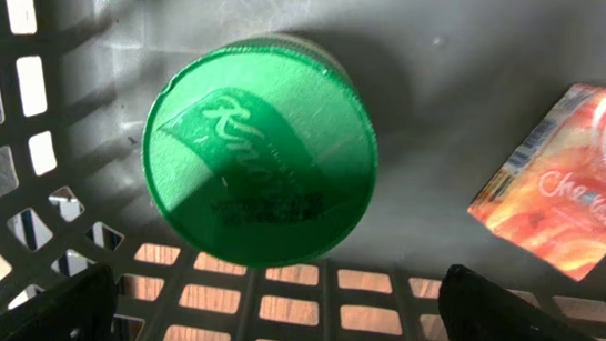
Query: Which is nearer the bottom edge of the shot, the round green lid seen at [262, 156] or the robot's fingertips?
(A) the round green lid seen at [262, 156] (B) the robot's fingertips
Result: (B)
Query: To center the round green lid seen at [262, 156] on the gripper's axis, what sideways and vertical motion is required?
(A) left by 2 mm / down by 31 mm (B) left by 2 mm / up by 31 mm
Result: (B)
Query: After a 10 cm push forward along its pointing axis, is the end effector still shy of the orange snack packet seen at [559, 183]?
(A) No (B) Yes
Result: (A)
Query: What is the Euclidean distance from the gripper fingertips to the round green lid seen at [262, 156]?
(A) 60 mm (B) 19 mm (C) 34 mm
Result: (C)
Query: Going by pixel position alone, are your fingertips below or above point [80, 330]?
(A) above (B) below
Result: (A)
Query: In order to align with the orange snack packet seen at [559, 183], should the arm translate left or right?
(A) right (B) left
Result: (A)
